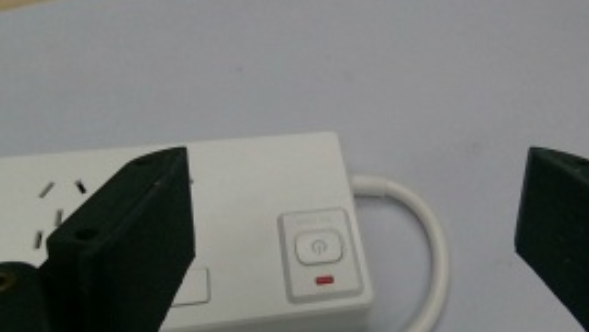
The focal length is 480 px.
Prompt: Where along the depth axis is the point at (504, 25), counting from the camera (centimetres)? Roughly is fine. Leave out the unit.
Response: 31

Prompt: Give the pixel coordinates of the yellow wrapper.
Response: no yellow wrapper visible

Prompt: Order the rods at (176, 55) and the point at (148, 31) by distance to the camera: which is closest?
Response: not found

